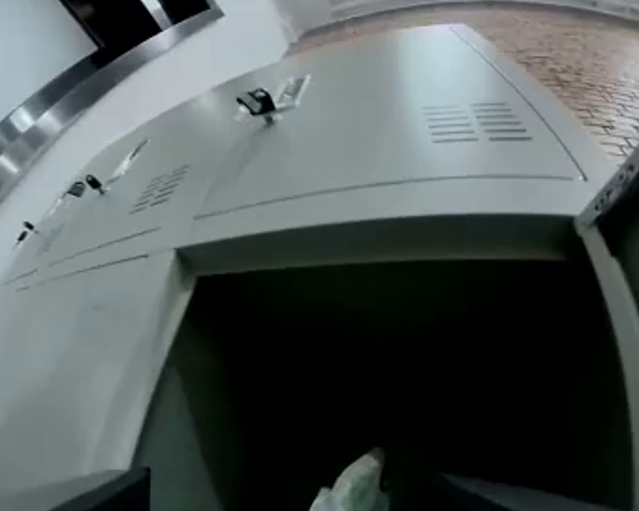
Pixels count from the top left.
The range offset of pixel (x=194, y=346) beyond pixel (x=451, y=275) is 3.1 centimetres.
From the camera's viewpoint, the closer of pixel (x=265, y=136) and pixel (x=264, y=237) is pixel (x=264, y=237).
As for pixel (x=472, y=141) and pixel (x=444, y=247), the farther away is pixel (x=472, y=141).
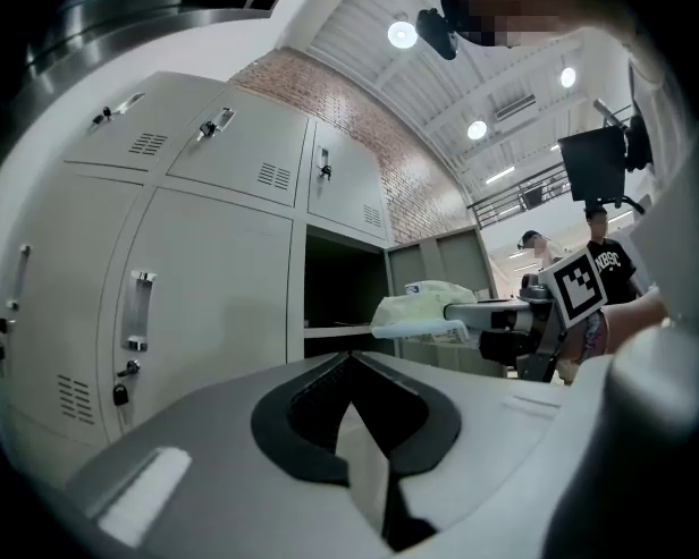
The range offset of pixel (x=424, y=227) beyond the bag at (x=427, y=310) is 156.6 centimetres.
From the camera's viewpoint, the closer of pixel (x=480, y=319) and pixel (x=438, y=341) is pixel (x=480, y=319).
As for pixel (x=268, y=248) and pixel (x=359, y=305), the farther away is pixel (x=359, y=305).
